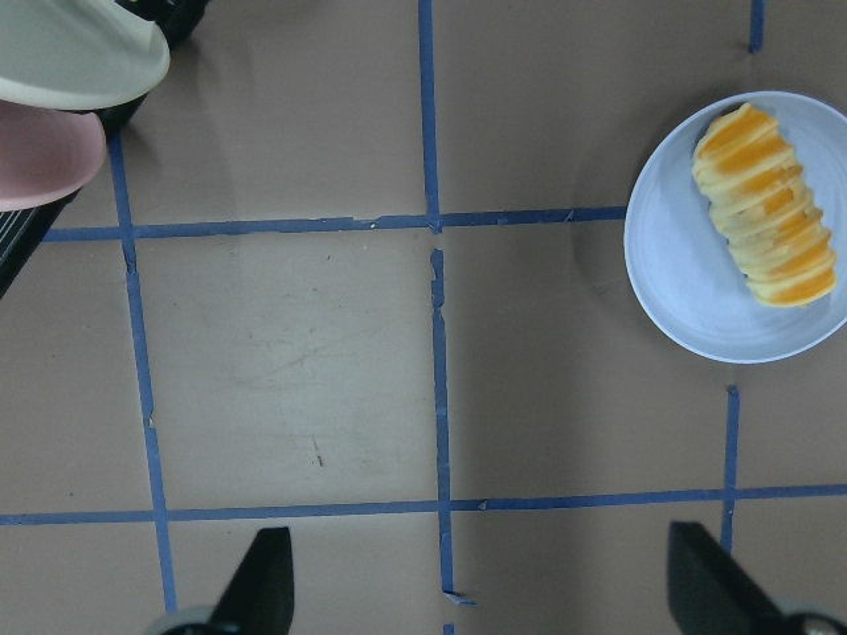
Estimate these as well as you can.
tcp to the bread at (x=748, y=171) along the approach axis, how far Looks like 28.6 cm.
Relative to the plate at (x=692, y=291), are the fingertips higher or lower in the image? The fingertips are lower in the image.
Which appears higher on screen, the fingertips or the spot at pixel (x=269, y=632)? In the frame, the fingertips appear higher than the spot at pixel (x=269, y=632).
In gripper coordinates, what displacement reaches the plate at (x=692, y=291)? You'd move 19.5 cm right, 4.3 cm up and 33.3 cm forward.
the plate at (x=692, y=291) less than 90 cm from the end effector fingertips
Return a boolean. True
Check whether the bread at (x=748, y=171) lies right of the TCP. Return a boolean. True
